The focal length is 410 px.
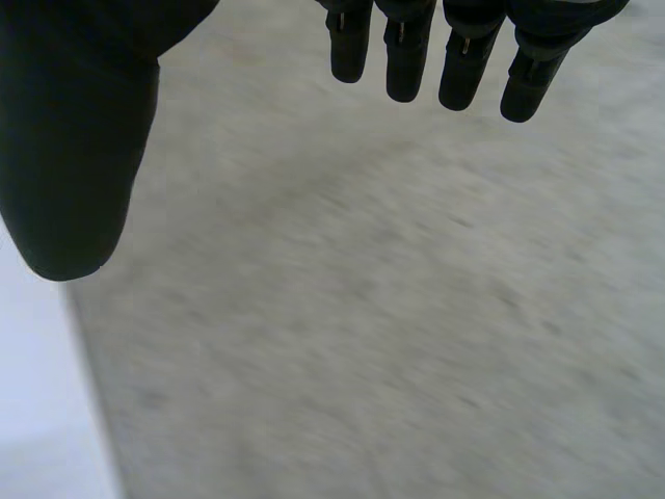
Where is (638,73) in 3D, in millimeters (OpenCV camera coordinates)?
(514, -287, 673)

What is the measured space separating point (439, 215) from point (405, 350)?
20.5 centimetres

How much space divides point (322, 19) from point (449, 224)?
44.9 centimetres

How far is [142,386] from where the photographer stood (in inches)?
21.77

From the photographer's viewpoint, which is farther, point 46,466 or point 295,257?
point 295,257

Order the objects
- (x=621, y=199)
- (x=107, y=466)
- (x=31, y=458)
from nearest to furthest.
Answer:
(x=31, y=458) → (x=107, y=466) → (x=621, y=199)

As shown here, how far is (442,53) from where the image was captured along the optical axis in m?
0.703

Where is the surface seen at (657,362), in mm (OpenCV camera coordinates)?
(429, 152, 529)

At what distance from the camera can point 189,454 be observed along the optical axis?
523mm

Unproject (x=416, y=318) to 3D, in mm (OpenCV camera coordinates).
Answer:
(120, 100, 564)

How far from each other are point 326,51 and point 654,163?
1.821 feet

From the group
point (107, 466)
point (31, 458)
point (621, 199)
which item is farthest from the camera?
point (621, 199)

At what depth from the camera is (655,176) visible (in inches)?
24.13

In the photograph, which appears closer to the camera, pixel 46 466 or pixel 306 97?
pixel 46 466

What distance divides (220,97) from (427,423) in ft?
1.971

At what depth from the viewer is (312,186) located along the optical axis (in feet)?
2.089

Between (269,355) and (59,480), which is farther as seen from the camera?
(269,355)

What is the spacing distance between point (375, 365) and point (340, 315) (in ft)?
0.268

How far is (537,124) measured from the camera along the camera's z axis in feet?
2.140

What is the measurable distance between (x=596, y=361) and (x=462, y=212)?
26.4 centimetres

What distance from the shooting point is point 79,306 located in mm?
594

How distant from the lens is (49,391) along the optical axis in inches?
18.40

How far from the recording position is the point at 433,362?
1.786 feet
